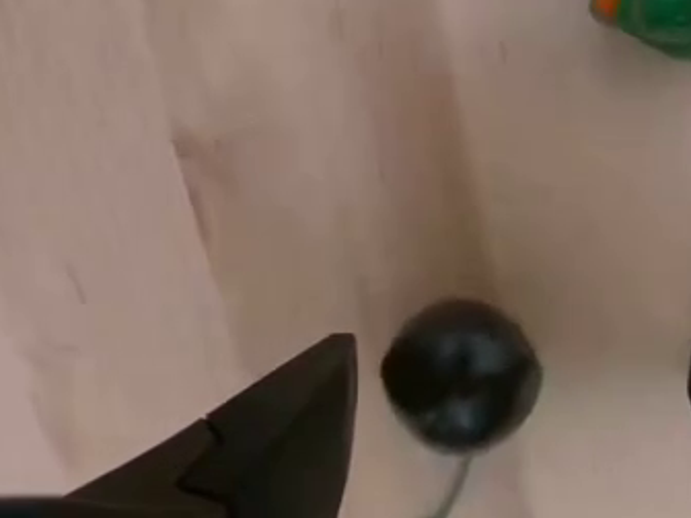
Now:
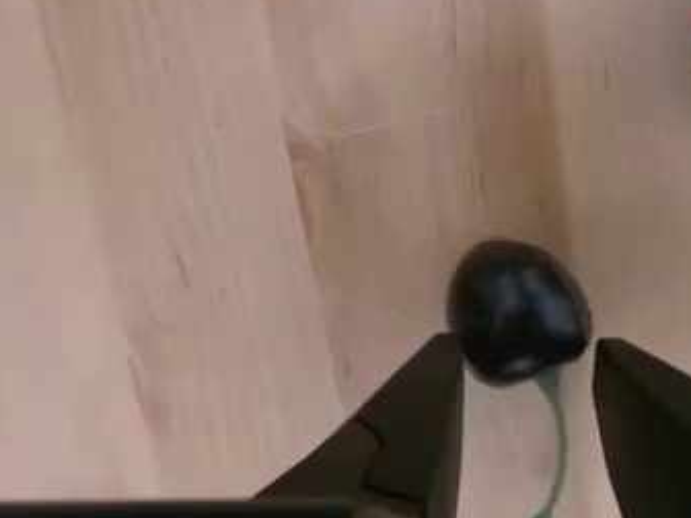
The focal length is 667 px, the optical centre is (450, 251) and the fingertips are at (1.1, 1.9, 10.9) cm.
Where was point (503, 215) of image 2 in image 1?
[408, 205]
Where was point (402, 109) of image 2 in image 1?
[293, 96]
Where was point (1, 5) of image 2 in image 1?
out of view
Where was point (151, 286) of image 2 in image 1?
[46, 306]
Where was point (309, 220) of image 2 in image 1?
[205, 224]
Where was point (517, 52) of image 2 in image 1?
[409, 32]
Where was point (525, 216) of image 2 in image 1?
[433, 206]
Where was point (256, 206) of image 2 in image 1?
[147, 211]
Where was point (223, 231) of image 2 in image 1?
[115, 240]
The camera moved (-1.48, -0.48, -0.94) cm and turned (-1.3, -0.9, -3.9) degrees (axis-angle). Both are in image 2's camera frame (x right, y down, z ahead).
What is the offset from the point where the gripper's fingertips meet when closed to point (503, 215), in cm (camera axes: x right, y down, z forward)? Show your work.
Match in image 1: (408, 205)
Lens distortion: small
With the camera's turn undone = (408, 205) rotated by (1.3, 0.9, 3.9) degrees = (422, 187)
Shift in x = 422 - 503 = -81 px
Pixels from centre = 422 - 450 = -28 px
Depth = (focal length · move right - pixels from centre · move ahead) / shift = (667 · (-1.48) - (-28) · (-0.94)) / (-81) = (-987.16 - 26.32) / (-81) = -1013.48 / (-81) = 12.5 cm
Right of the camera = (x - centre x) · depth / focal length = (503 - 450) · 12.5 / 667 = 1.0 cm
Down from the camera = (y - centre y) · depth / focal length = (215 - 251) · 12.5 / 667 = -0.7 cm
From the fingertips = (right, down, depth) - fingertips = (1.0, -0.7, 12.5) - (1.1, 1.9, 10.9) = (-0.1, -2.6, 1.6) cm
If I closed now, would that point be between the fingertips? no
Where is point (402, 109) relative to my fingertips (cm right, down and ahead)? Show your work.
Match in image 1: (293, 96)
Lens distortion: small
With the camera's turn undone = (293, 96) rotated by (1.3, 0.9, 3.9) degrees = (315, 71)
Shift in x = 315 - 402 = -87 px
Pixels from centre = 315 - 450 = -135 px
Depth = (focal length · move right - pixels from centre · move ahead) / shift = (667 · (-1.48) - (-135) · (-0.94)) / (-87) = (-987.16 - 126.9) / (-87) = -1114.06 / (-87) = 12.8 cm
Right of the camera = (x - centre x) · depth / focal length = (402 - 450) · 12.8 / 667 = -0.9 cm
Down from the camera = (y - centre y) · depth / focal length = (109 - 251) · 12.8 / 667 = -2.7 cm
From the fingertips = (right, down, depth) - fingertips = (-0.9, -2.7, 12.8) - (1.1, 1.9, 10.9) = (-2.0, -4.6, 1.9) cm
If I closed now, would that point be between the fingertips? no
